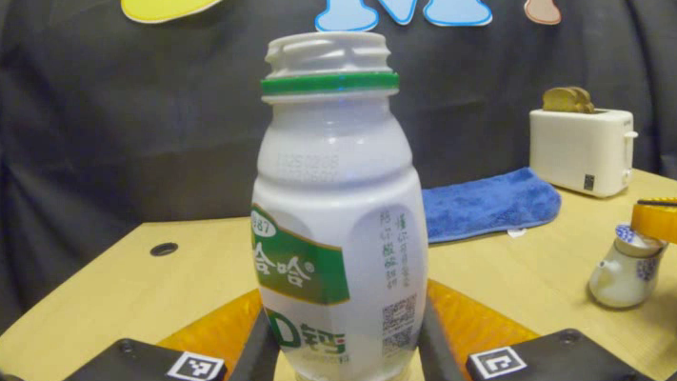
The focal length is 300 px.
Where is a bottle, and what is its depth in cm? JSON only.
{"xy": [336, 213], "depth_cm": 7.2}
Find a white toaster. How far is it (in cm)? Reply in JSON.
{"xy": [582, 142], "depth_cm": 43.0}
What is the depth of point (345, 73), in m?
0.073
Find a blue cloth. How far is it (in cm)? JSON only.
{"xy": [506, 202], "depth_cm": 40.5}
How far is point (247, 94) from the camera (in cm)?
52.7
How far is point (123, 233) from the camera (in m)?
0.543
